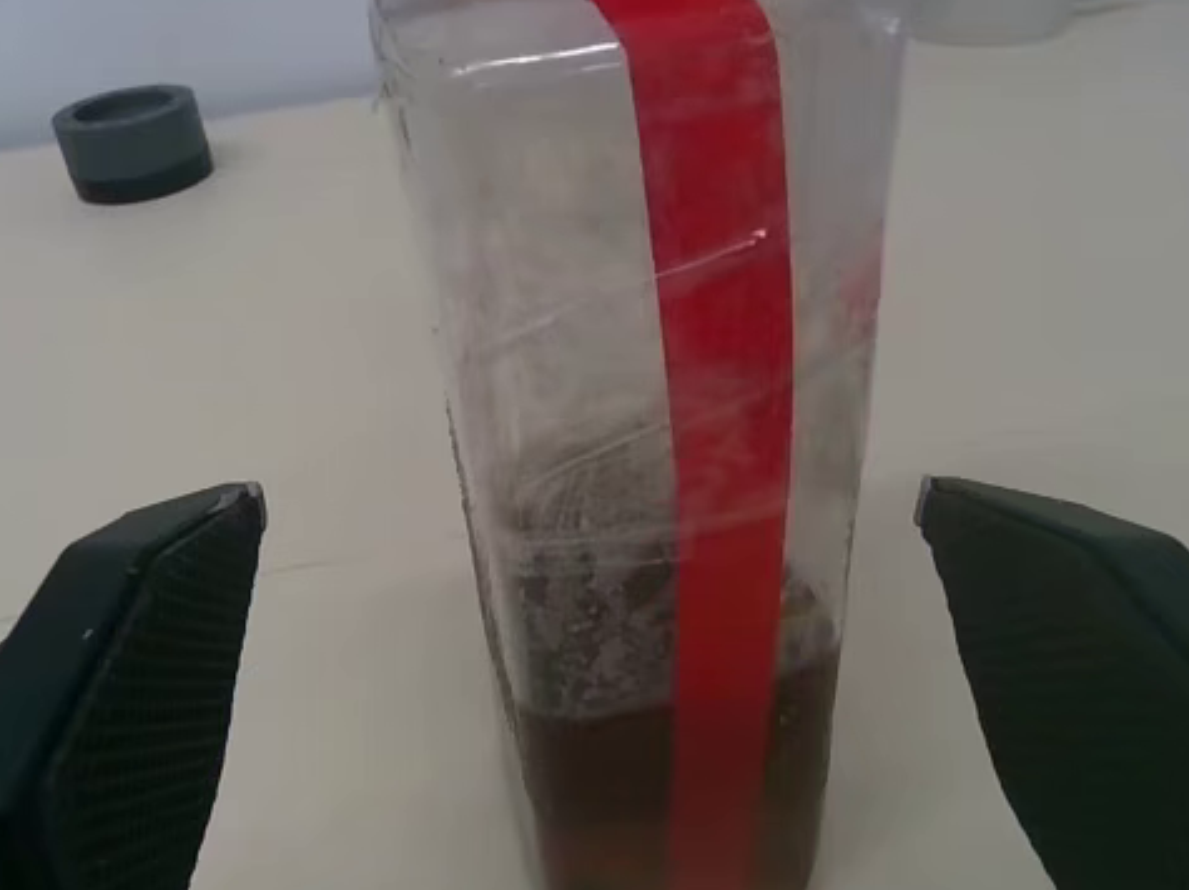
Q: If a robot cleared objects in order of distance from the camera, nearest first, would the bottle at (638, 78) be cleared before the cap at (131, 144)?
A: yes
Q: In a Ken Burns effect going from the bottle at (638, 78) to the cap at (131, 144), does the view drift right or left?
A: left
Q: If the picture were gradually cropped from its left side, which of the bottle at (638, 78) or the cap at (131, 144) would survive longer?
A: the bottle
